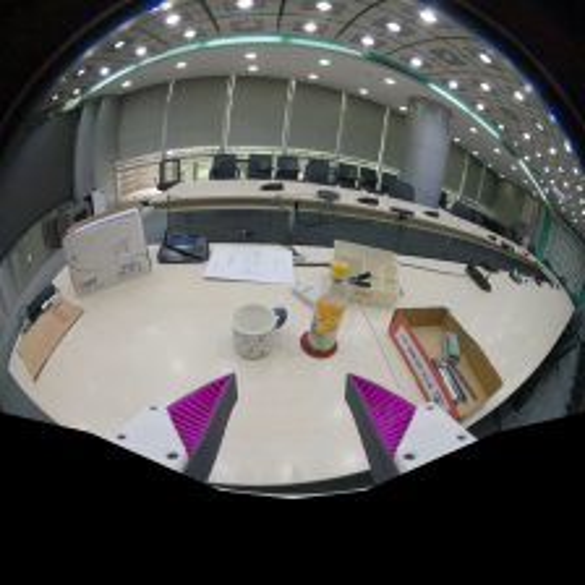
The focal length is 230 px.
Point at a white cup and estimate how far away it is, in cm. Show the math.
Position in the image: (252, 325)
Endpoints: (259, 306), (259, 356)
Apparent size = 356 - 306 = 50 px
Real size ~ 11.0 cm
Distance from the camera = focal length * real size / apparent size = 230 * 11.0 / 50 = 50.6 cm
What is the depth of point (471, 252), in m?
2.750
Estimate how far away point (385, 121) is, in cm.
445.2
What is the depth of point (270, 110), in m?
3.862
